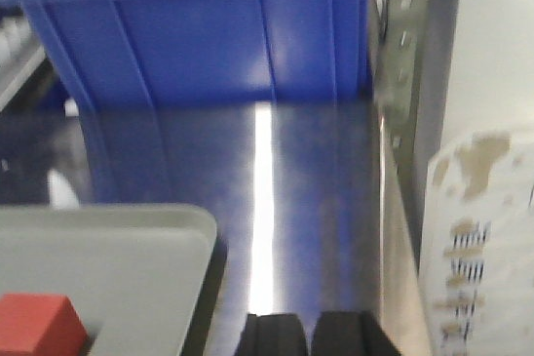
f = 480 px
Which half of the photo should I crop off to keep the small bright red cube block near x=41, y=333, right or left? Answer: Right
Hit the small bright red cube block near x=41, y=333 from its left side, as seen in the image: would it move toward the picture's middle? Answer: Yes
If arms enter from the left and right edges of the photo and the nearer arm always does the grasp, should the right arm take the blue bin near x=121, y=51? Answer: No
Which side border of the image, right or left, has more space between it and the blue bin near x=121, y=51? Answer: Right
